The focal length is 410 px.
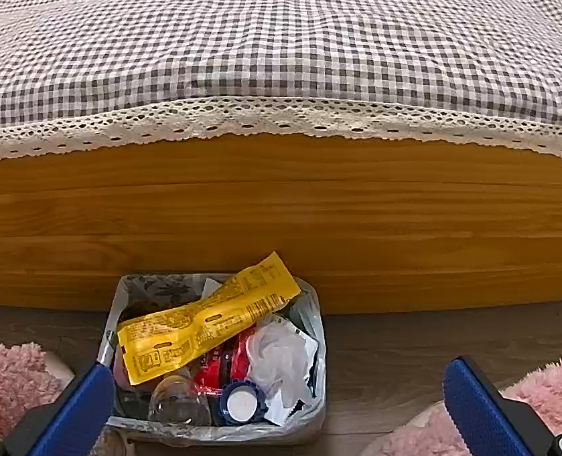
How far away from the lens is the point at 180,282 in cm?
51.7

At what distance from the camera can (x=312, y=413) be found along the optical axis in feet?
1.30

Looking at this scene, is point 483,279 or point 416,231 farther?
point 483,279

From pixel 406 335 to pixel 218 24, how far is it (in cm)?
53.7

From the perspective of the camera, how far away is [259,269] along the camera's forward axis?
47.5 centimetres

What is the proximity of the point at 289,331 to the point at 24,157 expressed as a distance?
341 millimetres

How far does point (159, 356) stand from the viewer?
42.5cm

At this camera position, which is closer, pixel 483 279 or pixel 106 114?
pixel 106 114

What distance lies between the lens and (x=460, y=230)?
1.486ft

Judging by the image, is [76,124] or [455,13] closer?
[76,124]

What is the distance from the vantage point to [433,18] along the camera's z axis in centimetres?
42.9

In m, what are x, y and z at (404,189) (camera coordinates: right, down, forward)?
(0.124, -0.039, 0.402)

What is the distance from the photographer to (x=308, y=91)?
1.100ft

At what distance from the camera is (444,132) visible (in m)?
0.34

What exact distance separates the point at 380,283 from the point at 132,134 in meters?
0.37

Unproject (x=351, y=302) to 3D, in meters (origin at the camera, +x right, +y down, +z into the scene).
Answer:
(0.102, 0.108, 0.586)

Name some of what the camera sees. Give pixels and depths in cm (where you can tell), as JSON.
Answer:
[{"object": "blue-rimmed lid", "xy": [242, 402], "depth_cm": 41.0}, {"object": "checked cover", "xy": [269, 23], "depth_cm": 38.1}, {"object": "clear bottle", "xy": [179, 407]}, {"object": "clear bag", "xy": [313, 420]}, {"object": "yellow wrapper", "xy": [202, 330], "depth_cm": 43.0}, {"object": "wooden bed", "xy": [283, 216], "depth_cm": 43.8}]

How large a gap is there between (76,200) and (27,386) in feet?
0.70
